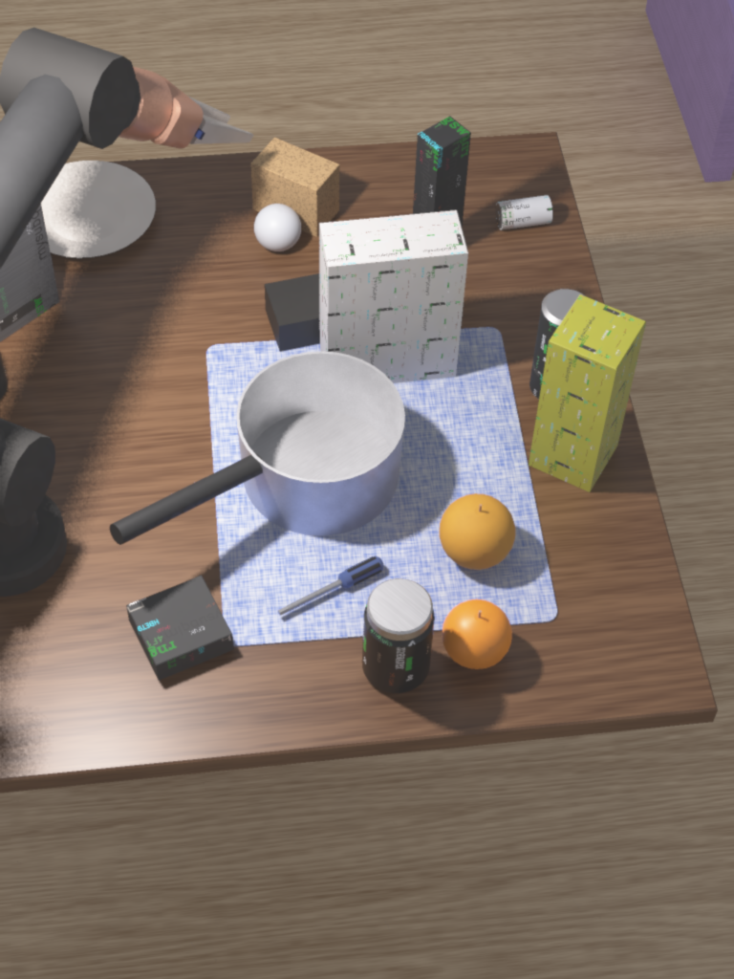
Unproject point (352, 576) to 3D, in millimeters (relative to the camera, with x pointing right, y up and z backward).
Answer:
(-15, -86, -1657)

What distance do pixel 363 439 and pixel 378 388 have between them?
0.231 feet

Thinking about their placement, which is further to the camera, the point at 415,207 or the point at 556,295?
the point at 415,207

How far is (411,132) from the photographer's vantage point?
3.038m

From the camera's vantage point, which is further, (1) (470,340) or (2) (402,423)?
(1) (470,340)

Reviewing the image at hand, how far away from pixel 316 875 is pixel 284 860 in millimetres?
47

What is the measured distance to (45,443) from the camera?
1.565 meters

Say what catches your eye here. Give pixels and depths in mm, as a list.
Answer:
- screwdriver (343, 580): 1656 mm
- box (442, 168): 1819 mm

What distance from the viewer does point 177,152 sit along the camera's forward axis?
2.992 metres

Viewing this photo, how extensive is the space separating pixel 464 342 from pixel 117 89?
49.2 cm

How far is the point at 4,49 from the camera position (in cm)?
315.1

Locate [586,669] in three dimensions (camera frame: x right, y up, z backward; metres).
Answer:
(0.214, -0.175, -1.621)

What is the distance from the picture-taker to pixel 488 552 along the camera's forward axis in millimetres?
1638

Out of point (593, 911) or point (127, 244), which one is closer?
point (127, 244)

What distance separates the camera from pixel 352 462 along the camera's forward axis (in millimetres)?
1758

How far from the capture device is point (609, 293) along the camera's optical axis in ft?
9.217

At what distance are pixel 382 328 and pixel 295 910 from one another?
2.705ft

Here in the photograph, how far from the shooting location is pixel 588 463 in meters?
1.714
